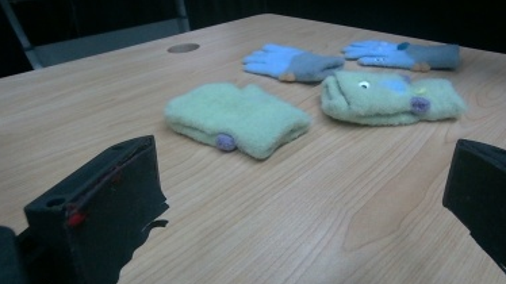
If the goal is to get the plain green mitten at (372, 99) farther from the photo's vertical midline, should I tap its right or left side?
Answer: Left.
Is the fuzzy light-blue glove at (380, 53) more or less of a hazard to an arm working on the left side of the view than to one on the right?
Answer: Less.
